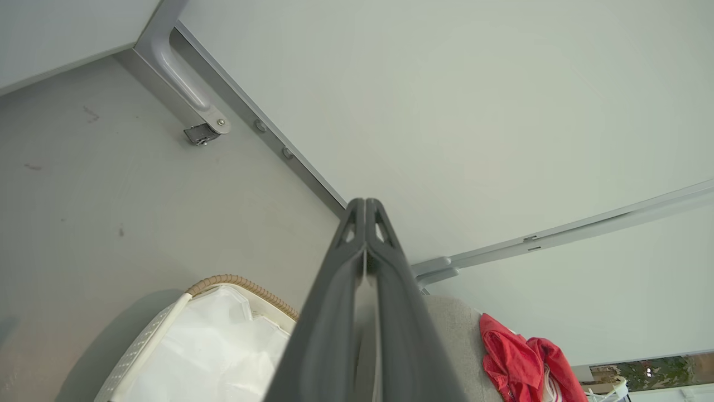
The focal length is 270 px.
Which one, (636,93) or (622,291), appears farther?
(622,291)

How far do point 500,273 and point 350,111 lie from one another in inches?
28.99

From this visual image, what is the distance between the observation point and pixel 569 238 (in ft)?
2.502

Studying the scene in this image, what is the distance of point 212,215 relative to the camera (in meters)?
0.538

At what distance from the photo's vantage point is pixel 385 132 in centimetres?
63.6

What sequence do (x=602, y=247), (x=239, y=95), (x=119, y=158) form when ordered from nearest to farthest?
1. (x=119, y=158)
2. (x=239, y=95)
3. (x=602, y=247)

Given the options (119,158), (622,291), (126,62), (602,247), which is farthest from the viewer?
(622,291)

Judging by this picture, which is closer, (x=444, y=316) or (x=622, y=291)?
(x=444, y=316)

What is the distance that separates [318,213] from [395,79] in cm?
43.7

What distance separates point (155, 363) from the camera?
32.6 cm

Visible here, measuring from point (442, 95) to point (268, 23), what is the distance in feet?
1.227

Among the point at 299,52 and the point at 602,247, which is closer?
the point at 299,52

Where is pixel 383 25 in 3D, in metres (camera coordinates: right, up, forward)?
(0.049, 0.307, 0.495)

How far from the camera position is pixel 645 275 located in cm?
80.1

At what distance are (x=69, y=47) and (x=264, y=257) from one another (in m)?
0.463

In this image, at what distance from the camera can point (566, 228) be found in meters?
0.746

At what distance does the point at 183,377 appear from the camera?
0.353 meters

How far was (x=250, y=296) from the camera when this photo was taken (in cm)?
39.5

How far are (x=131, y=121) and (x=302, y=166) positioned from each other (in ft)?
1.420

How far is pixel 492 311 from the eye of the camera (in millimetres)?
1056

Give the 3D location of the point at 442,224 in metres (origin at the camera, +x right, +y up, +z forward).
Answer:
(0.253, -0.097, 0.801)

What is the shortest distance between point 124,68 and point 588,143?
3.149ft

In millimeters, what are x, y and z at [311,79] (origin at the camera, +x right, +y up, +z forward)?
(-98, 242, 580)
